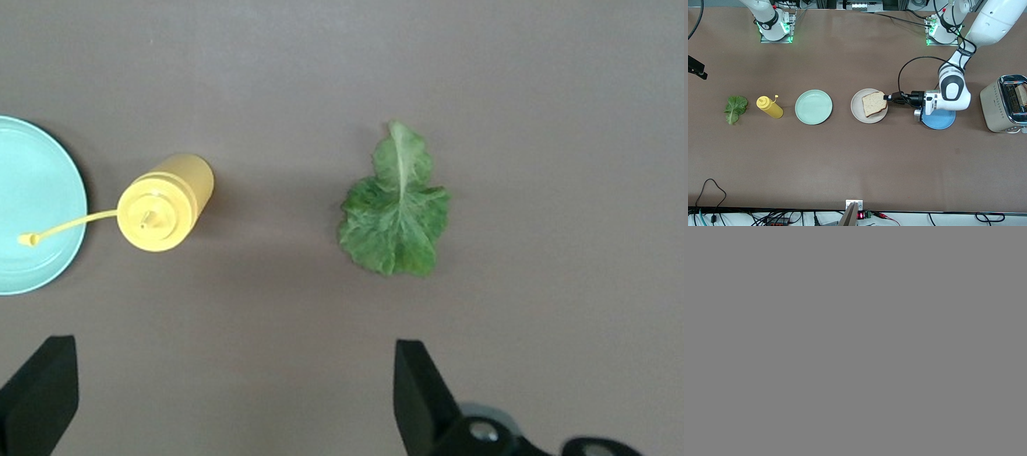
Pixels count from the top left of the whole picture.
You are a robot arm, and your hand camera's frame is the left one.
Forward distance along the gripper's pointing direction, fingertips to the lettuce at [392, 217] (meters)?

0.416 meters.

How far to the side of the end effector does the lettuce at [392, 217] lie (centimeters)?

Right: 14.0 centimeters.

